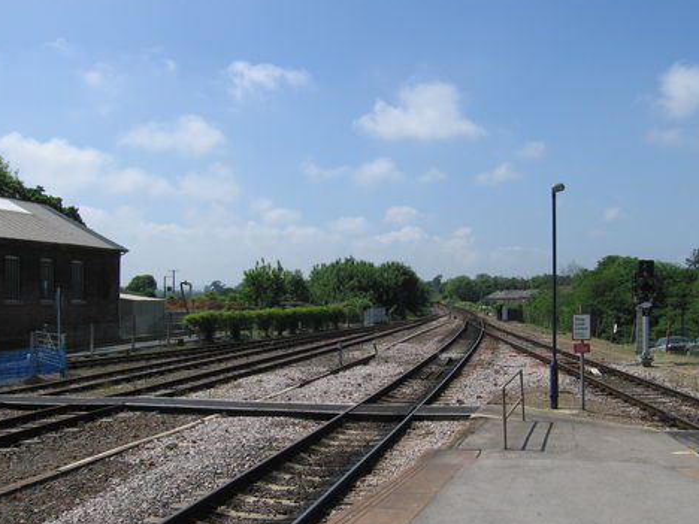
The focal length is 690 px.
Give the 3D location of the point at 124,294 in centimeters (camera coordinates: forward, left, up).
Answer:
(4475, 1411, -212)

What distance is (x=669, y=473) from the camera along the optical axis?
793cm

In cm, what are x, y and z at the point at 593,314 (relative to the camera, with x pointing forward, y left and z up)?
(5582, -2012, -430)

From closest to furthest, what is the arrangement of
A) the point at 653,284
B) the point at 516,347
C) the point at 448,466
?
the point at 448,466
the point at 653,284
the point at 516,347

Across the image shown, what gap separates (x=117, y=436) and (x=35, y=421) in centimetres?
264

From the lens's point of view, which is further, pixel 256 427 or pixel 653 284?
pixel 653 284

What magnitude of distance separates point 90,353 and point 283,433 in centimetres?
1905

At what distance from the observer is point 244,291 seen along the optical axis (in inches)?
2512

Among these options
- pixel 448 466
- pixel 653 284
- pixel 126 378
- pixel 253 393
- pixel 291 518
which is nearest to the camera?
pixel 291 518

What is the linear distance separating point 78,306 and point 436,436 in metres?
28.9

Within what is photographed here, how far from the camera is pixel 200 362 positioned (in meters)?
24.8

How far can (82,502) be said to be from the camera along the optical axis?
764 centimetres

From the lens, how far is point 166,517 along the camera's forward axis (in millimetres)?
6839

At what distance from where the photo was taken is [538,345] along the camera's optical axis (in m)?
35.8

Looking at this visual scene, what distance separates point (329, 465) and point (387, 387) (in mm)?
7206

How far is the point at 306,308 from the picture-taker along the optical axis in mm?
52079

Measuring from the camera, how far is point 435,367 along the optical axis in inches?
905

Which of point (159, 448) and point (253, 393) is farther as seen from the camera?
point (253, 393)

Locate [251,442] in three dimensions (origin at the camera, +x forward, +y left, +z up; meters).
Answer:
(10.71, 1.50, -2.79)

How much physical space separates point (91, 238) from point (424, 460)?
33.4 metres

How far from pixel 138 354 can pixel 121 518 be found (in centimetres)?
2235

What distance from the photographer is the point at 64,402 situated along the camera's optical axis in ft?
48.1

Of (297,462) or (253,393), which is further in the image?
(253,393)
